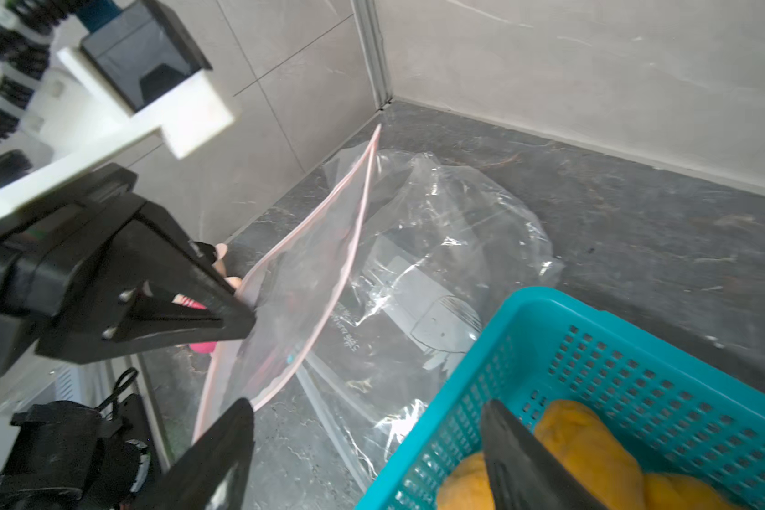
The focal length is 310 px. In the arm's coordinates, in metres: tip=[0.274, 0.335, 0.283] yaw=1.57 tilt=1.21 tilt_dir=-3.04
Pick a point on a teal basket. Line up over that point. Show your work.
Teal basket: at (699, 425)
Spot straight below the gripper: (442, 490)
Offset right in the picture ~ 0.189 m
Offset up in the picture ~ 0.030 m
Picture right, in the arm's axes = (cos(yaw), sin(yaw)) = (cos(1.57), sin(1.57)) = (0.001, 1.000)
Picture up, in the arm's axes = (-sin(yaw), cos(yaw)) = (-1.000, 0.001)
Move = offset right * picture right + offset up * picture up = 0.189 * (0.001, 1.000) + 0.030 * (-1.000, 0.001) = (-0.030, 0.189) m
New position = tip + move = (0.274, 0.335) + (-0.030, 0.189) = (0.244, 0.524) m
Distance to move = sqrt((-0.030)**2 + 0.189**2) = 0.191 m
Already lined up (within 0.02 m)? 0.191 >= 0.02, so no
